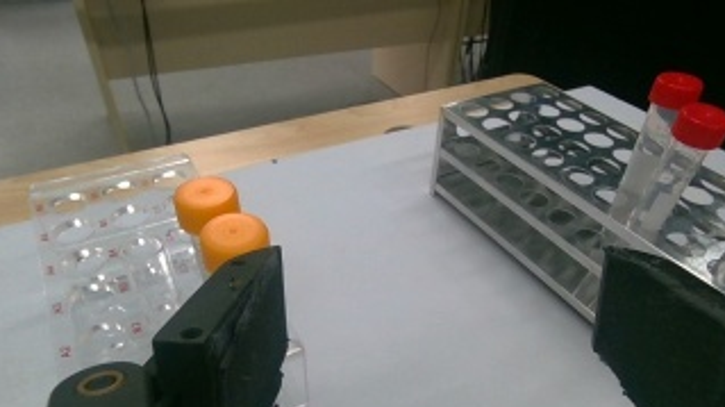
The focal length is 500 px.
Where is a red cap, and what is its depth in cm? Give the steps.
Pixel: (676, 85)
Edge pixels: (653, 82), (696, 97)
Span in pixels = sqrt((696 - 653)^2 + (97 - 82)^2) = 46 px
True span ≈ 2.0 cm
Depth = focal length * true span / span in pixels = 500 * 2.0 / 46 = 21.7 cm
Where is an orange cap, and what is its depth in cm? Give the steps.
Pixel: (205, 196)
Edge pixels: (177, 215), (234, 186)
Span in pixels = sqrt((234 - 177)^2 + (215 - 186)^2) = 64 px
True span ≈ 2.1 cm
Depth = focal length * true span / span in pixels = 500 * 2.1 / 64 = 16.4 cm
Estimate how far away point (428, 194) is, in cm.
39.0
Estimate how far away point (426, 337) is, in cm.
28.2
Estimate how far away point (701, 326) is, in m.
0.074
